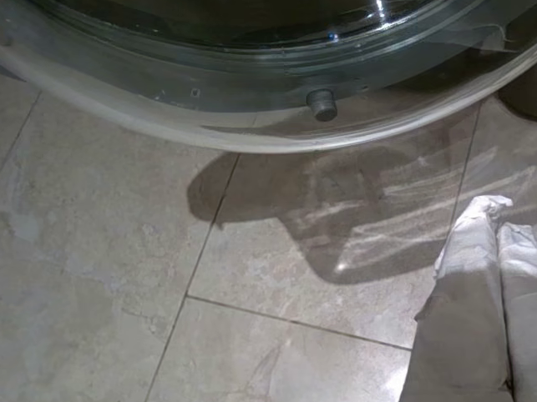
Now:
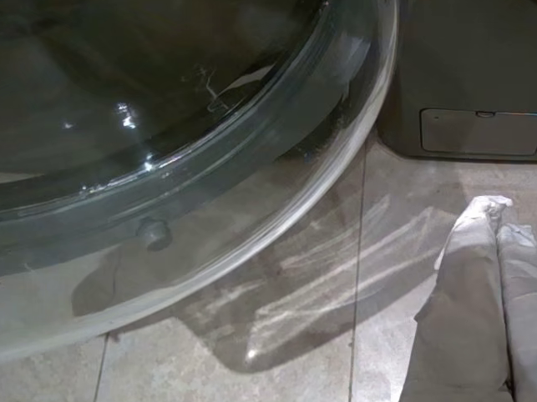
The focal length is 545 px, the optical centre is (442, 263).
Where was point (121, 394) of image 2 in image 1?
[216, 278]
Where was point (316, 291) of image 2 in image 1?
[411, 222]
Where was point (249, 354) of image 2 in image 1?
[338, 267]
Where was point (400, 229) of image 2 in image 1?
[501, 181]
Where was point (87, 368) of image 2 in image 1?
[190, 247]
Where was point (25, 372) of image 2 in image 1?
[135, 239]
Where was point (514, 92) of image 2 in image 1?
out of view
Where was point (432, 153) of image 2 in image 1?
out of view
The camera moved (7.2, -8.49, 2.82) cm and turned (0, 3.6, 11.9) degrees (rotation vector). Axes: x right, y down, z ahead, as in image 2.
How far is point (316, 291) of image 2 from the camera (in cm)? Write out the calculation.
In image 1: (411, 222)
Lens distortion: small
With the camera's turn undone = (411, 222) rotated by (0, -3.6, -11.9) degrees = (369, 233)
Shift in y = 233 - 291 = -58 px
Pixels from centre = 233 - 263 = -30 px
Depth = (focal length × move down - pixels from centre × move ahead) / shift = (545 × (-8.49) - (-30) × 2.82) / (-58) = (-4627.05 - (-84.6)) / (-58) = -4542.45 / (-58) = 78.3 cm
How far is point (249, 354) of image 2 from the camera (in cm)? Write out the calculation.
In image 1: (338, 267)
Lens distortion: small
With the camera's turn undone = (338, 267) rotated by (0, -3.6, -11.9) degrees = (305, 292)
Shift in y = 292 - 354 = -62 px
Pixels from centre = 292 - 263 = 29 px
Depth = (focal length × move down - pixels from centre × move ahead) / shift = (545 × (-8.49) - 29 × 2.82) / (-62) = (-4627.05 - 81.78) / (-62) = -4708.83 / (-62) = 75.9 cm
